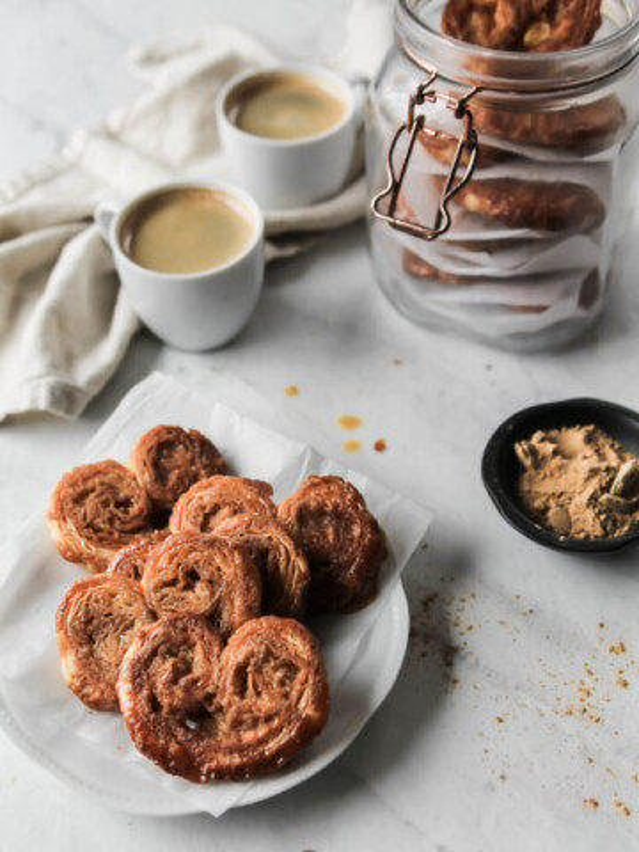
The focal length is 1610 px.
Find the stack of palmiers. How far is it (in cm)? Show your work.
Position in the image: (205, 600)
Endpoints: (151, 430), (258, 774)
Apparent size = √((258 − 151)² + (774 − 430)²) = 360 px
True size ≈ 13.8 cm
Distance from the camera = focal length × true size ÷ apparent size = 1610 × 13.8 ÷ 360 = 61.7 cm
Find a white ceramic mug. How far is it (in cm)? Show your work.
Position in the image: (194, 291)
Endpoints: (94, 217), (249, 316)
Apparent size = √((249 − 94)² + (316 − 217)²) = 184 px
True size ≈ 8.4 cm
Distance from the camera = focal length × true size ÷ apparent size = 1610 × 8.4 ÷ 184 = 73.5 cm
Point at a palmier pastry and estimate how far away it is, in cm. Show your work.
Position in the image: (222, 696)
Endpoints: (121, 700), (327, 693)
Apparent size = √((327 − 121)² + (700 − 693)²) = 206 px
True size ≈ 7.6 cm
Distance from the camera = focal length × true size ÷ apparent size = 1610 × 7.6 ÷ 206 = 59.4 cm
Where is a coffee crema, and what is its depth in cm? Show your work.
Position in the image: (187, 229)
Endpoints: (119, 238), (254, 224)
Apparent size = √((254 − 119)² + (238 − 224)²) = 136 px
True size ≈ 6.4 cm
Distance from the camera = focal length × true size ÷ apparent size = 1610 × 6.4 ÷ 136 = 75.8 cm
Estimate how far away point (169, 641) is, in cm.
60.1
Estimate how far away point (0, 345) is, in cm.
76.3
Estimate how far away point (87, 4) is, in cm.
95.5
